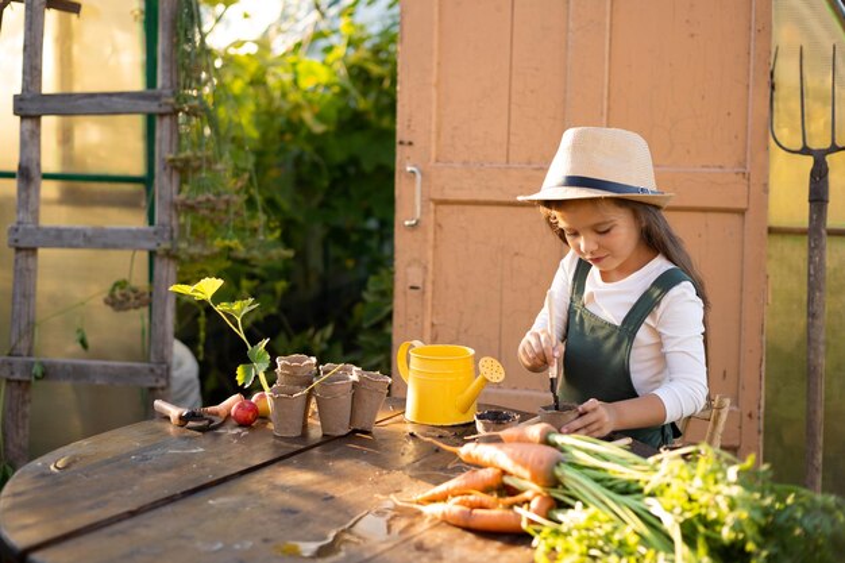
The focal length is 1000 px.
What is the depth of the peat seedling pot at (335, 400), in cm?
237.7
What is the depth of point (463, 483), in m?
1.898
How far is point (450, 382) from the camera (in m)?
2.506
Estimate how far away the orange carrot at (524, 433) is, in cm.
194.0
